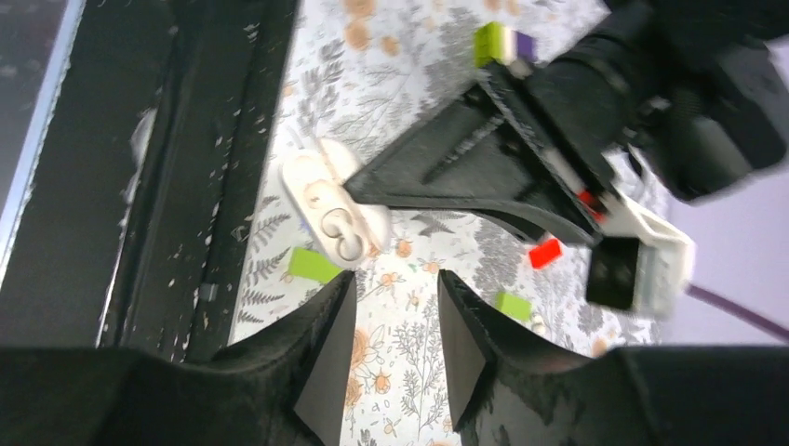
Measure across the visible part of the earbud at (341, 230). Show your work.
Physical span ≈ 2.8 cm
Edges: (329, 212), (359, 257)
Apparent span = √((359 - 329)² + (257 - 212)²) = 54 px
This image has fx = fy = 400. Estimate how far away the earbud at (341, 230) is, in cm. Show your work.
Depth = focal length · physical span / apparent span = 400 · 2.8 / 54 = 20.7 cm
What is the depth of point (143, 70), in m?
0.31
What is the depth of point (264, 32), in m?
0.37
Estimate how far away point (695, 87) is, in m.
0.21
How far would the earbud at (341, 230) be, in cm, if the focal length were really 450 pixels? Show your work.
Depth = focal length · physical span / apparent span = 450 · 2.8 / 54 = 23.3 cm
